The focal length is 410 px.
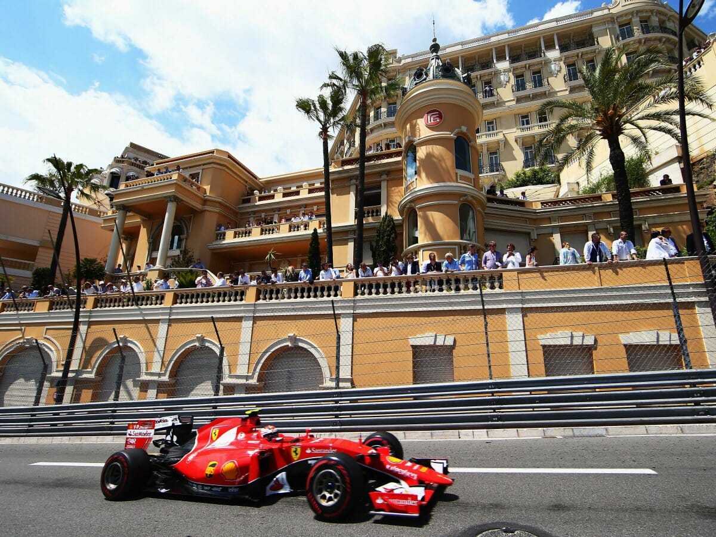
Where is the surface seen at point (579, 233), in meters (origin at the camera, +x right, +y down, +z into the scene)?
(11.98, -1.89, 22.12)

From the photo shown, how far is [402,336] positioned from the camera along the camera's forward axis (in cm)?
1264

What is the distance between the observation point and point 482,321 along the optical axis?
12.0 metres

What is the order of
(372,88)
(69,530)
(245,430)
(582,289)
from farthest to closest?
(372,88) > (582,289) > (245,430) > (69,530)

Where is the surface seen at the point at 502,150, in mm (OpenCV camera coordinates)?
(16541, -13527, 47000)

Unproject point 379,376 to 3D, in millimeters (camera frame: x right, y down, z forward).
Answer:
(630, 3221, 12180)

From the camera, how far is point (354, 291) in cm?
1368

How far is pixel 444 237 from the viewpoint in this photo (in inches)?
728

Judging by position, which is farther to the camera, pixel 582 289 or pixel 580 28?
pixel 580 28

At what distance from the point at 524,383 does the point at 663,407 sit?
84.0 inches

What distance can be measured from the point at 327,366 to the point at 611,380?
8.11 m

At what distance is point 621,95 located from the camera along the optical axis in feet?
52.1

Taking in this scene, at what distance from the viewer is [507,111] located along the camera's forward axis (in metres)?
48.6

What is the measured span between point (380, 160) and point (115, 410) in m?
19.4

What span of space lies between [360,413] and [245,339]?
7411 millimetres

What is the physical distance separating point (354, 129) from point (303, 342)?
16624 mm

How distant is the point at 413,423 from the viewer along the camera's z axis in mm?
7676

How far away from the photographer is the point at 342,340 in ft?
43.1

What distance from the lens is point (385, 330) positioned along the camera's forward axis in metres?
12.9

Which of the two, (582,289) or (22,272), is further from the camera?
(22,272)

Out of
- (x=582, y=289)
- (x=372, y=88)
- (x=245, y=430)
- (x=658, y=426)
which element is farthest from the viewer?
(x=372, y=88)

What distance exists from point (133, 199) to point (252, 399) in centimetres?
2406

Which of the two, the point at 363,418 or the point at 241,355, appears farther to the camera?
the point at 241,355
